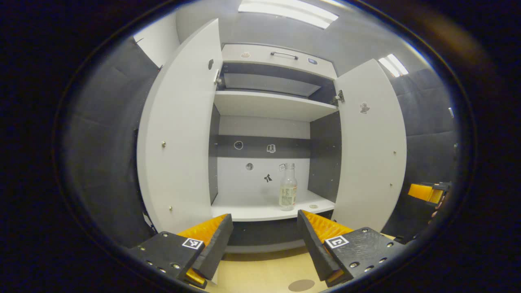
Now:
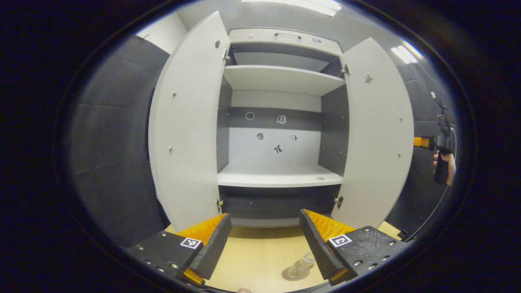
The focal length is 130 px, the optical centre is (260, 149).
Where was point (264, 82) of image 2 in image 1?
[255, 110]
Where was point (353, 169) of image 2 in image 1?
[345, 194]
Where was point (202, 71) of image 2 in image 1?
[194, 101]
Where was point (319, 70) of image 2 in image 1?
[311, 93]
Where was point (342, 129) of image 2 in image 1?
[333, 157]
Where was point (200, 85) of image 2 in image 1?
[192, 119]
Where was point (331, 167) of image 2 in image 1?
[322, 193]
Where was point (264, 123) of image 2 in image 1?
[254, 153]
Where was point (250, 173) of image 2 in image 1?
[243, 207]
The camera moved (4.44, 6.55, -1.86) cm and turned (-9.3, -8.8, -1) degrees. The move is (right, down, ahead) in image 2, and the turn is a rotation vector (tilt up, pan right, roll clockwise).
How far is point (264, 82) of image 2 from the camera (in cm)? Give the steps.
In image 1: (255, 110)
Lens distortion: too large to triangulate
Depth by eye: about 53.0 cm
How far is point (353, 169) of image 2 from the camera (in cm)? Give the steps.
In image 1: (345, 194)
Lens distortion: too large to triangulate
Depth by eye: about 37.6 cm
